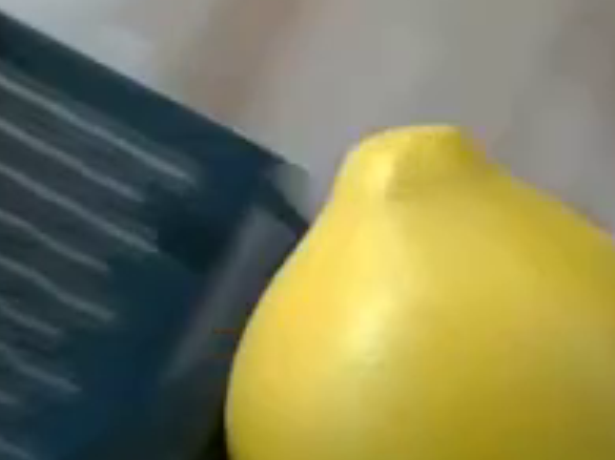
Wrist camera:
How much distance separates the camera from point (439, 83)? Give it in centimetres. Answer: 34.0 centimetres.
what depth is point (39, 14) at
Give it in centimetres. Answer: 36.3 centimetres.
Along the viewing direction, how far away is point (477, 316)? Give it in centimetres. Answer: 7.8 centimetres.
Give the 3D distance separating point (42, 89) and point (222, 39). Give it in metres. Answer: 0.146 metres.
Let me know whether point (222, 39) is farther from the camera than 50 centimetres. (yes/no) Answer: No.
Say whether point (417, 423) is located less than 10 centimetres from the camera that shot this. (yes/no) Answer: Yes.
